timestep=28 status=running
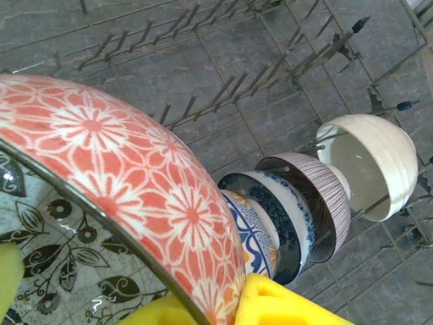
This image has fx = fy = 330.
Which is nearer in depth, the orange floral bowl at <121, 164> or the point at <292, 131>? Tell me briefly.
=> Closer: the orange floral bowl at <121, 164>
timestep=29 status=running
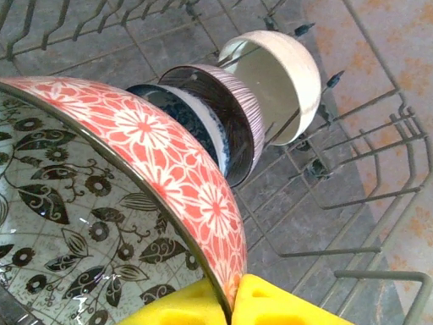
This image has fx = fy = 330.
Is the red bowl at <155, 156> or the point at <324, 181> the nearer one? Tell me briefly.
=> The red bowl at <155, 156> is closest.
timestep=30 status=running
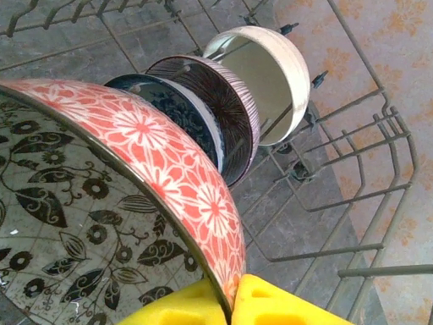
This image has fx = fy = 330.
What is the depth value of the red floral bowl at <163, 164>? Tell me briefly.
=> About 2.9 inches from the camera.
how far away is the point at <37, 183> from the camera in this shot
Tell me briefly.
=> Approximately 5.5 inches.
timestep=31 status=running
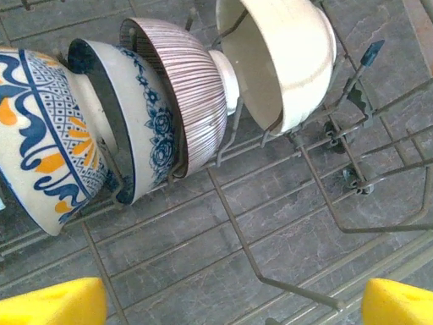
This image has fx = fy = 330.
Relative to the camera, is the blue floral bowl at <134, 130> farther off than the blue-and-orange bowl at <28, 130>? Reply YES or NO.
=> YES
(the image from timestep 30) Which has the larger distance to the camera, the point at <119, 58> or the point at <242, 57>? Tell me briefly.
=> The more distant is the point at <119, 58>.
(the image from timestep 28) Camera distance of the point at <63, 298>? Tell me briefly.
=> Around 5.4 inches.
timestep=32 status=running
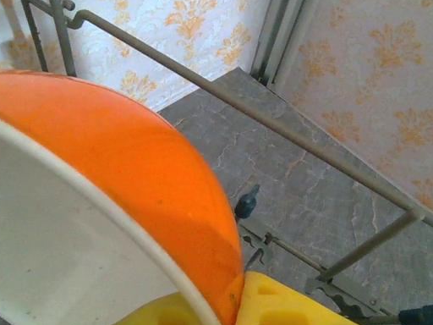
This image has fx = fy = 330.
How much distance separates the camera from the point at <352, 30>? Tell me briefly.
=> Somewhere near 14.0 inches.
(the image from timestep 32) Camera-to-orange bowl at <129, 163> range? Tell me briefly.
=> Somewhere near 2.5 inches.
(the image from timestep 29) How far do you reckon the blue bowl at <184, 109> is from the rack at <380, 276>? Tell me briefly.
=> My estimate is 6.9 inches.
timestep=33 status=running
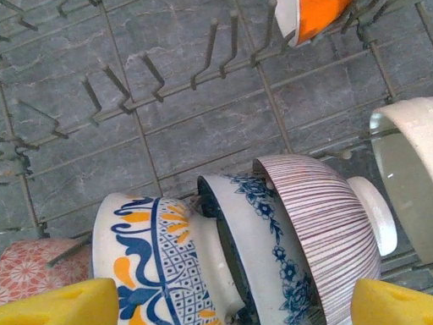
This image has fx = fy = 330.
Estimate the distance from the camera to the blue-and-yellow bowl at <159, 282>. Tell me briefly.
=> About 5.6 inches from the camera.
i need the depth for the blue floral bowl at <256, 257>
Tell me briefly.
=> It's about 6.1 inches away.
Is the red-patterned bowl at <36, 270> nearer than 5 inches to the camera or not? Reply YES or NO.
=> NO
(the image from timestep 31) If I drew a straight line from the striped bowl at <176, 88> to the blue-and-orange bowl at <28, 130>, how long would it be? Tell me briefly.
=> About 3.0 inches, straight-line.
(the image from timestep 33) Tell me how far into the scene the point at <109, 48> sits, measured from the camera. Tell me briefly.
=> Depth: 13.0 inches.
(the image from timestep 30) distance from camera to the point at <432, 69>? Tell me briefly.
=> Its depth is about 17.2 inches.
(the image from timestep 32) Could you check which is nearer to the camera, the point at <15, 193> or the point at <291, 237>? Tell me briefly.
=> That's the point at <15, 193>.
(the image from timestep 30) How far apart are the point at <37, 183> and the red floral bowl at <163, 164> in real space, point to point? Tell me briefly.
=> Around 3.6 inches, point to point.
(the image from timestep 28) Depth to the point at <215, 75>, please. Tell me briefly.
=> 17.1 inches, roughly.
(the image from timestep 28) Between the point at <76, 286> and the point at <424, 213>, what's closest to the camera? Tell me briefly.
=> That would be the point at <76, 286>.
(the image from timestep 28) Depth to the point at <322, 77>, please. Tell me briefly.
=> I'd say 18.3 inches.
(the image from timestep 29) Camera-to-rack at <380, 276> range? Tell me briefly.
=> It's about 8.3 inches away.
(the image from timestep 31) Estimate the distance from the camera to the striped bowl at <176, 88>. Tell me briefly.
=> It's about 7.2 inches away.
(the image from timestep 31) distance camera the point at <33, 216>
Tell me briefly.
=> Approximately 6.8 inches.
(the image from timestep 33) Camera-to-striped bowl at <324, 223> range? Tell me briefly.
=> About 5.8 inches.
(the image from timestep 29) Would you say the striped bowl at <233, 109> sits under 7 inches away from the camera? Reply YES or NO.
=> NO
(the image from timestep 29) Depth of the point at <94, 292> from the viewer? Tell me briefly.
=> The depth is 5.8 inches.
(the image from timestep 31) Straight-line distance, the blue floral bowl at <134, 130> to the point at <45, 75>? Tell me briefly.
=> ~2.0 inches
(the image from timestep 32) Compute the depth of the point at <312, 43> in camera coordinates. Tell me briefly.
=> Its depth is about 15.7 inches.
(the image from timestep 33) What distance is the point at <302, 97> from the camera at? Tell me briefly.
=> It's roughly 11.6 inches from the lens.
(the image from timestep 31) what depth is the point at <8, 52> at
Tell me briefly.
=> It's roughly 7.0 inches from the lens.
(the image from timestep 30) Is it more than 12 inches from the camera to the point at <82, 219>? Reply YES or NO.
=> NO
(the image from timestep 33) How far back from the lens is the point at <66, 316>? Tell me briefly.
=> It's roughly 2.7 inches from the lens.
